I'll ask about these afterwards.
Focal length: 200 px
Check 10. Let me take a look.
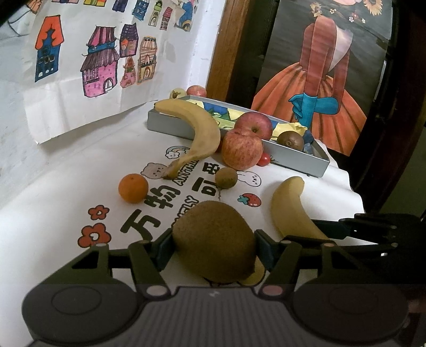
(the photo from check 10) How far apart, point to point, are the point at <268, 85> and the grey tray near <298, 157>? 0.614 meters
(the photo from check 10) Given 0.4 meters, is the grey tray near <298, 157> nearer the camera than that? yes
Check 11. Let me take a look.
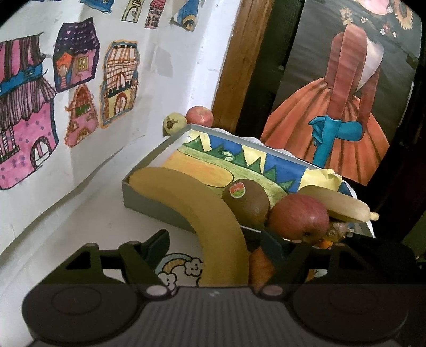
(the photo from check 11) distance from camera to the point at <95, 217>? 0.190 meters
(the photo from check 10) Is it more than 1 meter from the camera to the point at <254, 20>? no
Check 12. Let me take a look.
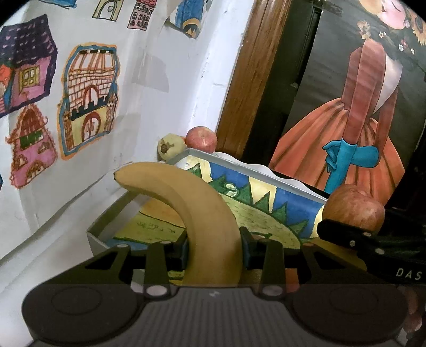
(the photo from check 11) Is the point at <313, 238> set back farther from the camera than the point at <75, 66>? yes
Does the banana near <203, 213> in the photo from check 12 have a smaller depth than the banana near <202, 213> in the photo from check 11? yes
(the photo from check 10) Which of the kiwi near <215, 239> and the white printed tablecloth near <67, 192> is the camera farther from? the white printed tablecloth
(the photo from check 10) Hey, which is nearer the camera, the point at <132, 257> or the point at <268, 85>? the point at <132, 257>
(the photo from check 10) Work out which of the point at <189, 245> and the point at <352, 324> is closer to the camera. the point at <352, 324>
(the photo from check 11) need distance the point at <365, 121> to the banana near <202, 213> 0.820 meters
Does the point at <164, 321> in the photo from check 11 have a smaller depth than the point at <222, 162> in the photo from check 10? yes
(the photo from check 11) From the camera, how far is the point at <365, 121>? 0.603 meters
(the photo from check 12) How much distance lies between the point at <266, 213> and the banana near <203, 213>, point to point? 0.201 meters
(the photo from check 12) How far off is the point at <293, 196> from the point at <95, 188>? 0.316 meters
